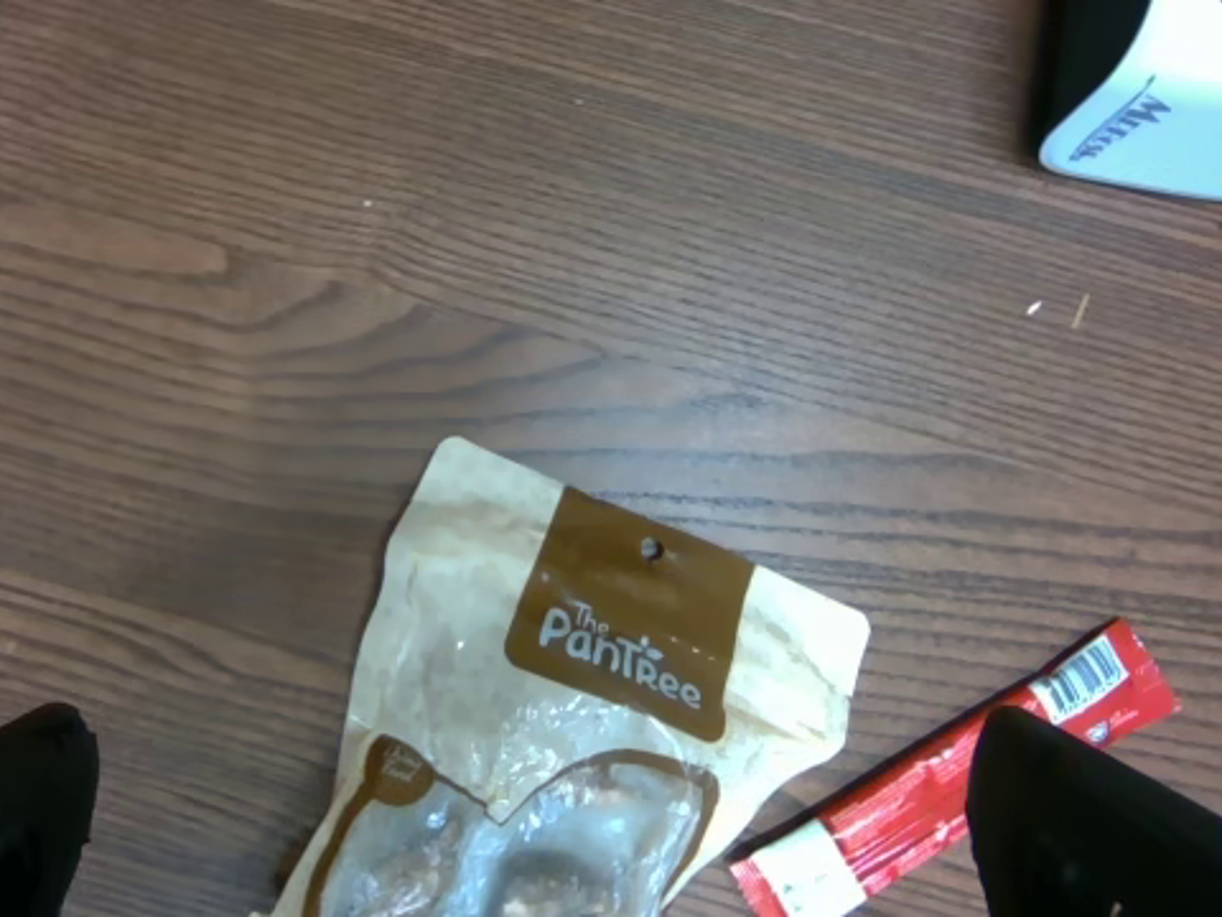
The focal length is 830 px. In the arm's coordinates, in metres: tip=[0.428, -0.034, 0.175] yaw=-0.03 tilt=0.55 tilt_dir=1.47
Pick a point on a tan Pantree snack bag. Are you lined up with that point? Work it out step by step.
Tan Pantree snack bag: pixel (581, 676)
Going straight down, the gripper lands at: (495, 618)
Offset right in the image ≈ 0.025 m
Offset up in the image ≈ -0.016 m
Image right, in the arm's axes = (cos(yaw), sin(yaw)) = (cos(-0.03), sin(-0.03)) = (1.000, -0.030)
Image up, in the arm's axes = (-sin(yaw), cos(yaw)) = (0.030, 1.000)
Move = offset right × image right + offset up × image up = 0.025 × (1.000, -0.030) + (-0.016) × (0.030, 1.000) = (0.025, -0.017) m
Goal = tip + move = (0.428, -0.034) + (0.025, -0.017) = (0.453, -0.051) m
Length of the move = √(0.025² + (-0.017)²) = 0.030 m
Lined up (within 0.02 m)? 0.030 ≥ 0.02, so no
